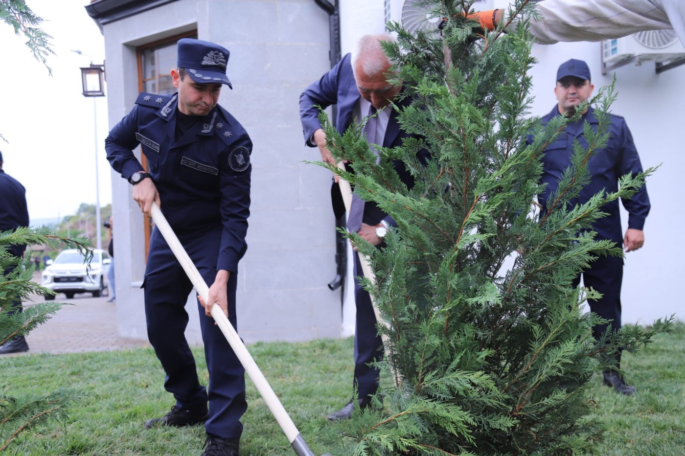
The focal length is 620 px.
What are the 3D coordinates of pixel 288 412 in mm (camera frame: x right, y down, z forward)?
(-332, 1134, 3783)

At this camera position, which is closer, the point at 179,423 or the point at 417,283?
the point at 417,283

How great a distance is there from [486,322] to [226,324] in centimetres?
127

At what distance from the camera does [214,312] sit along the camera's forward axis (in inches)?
113

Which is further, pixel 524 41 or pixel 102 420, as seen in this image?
pixel 102 420

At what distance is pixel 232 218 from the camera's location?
3.18 m

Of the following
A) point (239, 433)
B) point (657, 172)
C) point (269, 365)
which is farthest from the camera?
point (657, 172)

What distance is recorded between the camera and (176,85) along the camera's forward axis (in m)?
3.19

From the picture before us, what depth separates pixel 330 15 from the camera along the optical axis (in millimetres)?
7180

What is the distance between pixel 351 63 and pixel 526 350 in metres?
1.84

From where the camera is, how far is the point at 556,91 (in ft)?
14.1

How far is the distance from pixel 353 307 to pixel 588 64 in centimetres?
361

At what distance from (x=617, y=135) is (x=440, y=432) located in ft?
9.95

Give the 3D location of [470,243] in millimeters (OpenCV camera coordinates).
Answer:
(413, 50, 1988)

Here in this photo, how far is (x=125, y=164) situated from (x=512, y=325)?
2.28m

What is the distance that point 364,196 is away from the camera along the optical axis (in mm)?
1905

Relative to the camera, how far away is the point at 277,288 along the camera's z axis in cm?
706

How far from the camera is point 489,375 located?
73.5 inches

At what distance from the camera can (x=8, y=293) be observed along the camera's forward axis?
2.16m

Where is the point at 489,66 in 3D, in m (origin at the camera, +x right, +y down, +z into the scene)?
(0.50, -0.54, 2.08)

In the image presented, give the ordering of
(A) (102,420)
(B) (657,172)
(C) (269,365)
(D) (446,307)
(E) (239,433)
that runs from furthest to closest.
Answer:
(B) (657,172) → (C) (269,365) → (A) (102,420) → (E) (239,433) → (D) (446,307)

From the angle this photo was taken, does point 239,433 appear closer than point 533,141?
No

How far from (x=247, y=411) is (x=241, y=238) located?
1.27 metres
